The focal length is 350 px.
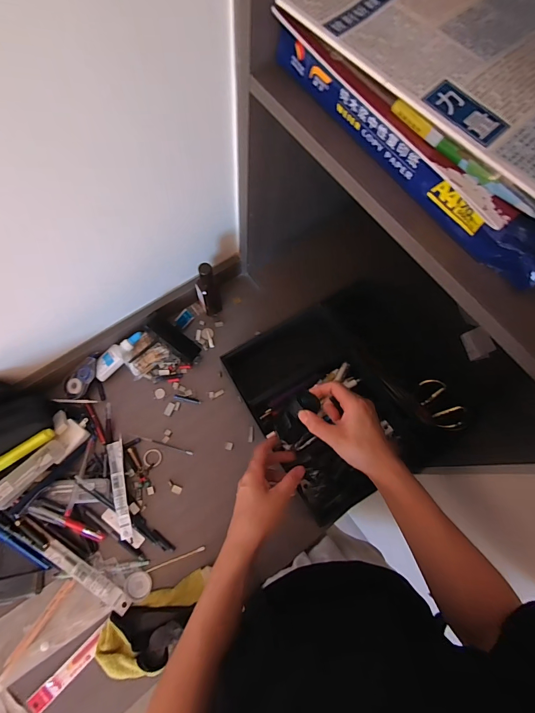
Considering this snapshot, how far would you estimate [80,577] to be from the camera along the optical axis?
0.527 m

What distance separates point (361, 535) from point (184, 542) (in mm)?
833

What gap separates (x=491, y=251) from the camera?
29.2cm

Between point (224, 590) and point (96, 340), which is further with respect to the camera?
point (96, 340)

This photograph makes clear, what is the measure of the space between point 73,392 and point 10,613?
0.340 metres

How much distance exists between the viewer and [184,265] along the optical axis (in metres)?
0.654

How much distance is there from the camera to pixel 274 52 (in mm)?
348

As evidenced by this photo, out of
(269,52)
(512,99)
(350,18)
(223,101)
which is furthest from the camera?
(223,101)

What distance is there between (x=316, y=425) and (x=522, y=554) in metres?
0.280

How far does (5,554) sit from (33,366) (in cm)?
28.7

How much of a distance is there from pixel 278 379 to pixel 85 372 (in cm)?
33.8

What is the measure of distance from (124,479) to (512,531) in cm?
54.7

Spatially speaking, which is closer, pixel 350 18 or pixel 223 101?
pixel 350 18

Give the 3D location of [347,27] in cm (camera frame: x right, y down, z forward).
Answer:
(6.7, -27.4, 29.4)

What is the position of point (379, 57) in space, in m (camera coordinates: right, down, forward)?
(0.090, -0.241, 0.284)

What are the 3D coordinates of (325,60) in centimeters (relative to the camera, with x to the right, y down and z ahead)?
(5.1, -26.0, 30.9)

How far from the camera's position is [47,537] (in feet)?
1.780

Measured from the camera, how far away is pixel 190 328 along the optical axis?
689mm

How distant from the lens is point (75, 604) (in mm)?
524

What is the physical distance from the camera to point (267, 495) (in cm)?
43.2

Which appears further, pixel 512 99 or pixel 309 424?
pixel 309 424

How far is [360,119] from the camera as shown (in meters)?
0.321

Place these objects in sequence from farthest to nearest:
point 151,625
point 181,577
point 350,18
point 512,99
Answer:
point 181,577 > point 151,625 > point 350,18 > point 512,99
